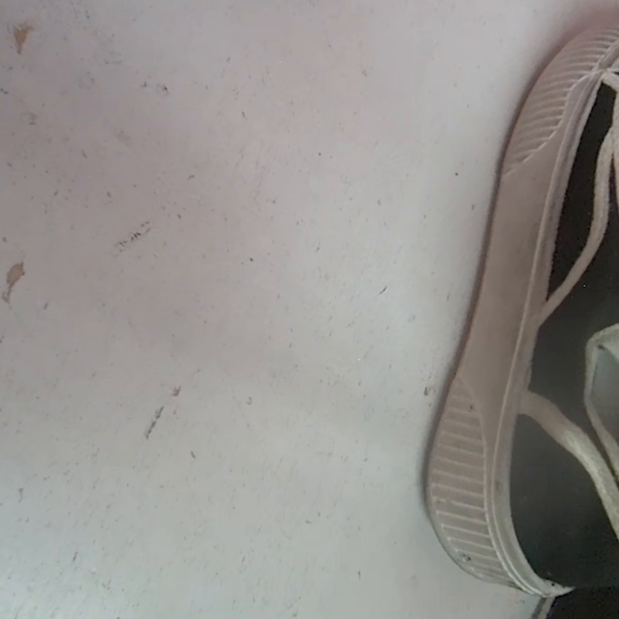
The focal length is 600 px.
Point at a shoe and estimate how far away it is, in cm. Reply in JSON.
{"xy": [574, 431], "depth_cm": 20.9}
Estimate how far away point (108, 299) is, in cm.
18.1
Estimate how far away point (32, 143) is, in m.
0.169
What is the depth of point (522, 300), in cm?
23.2
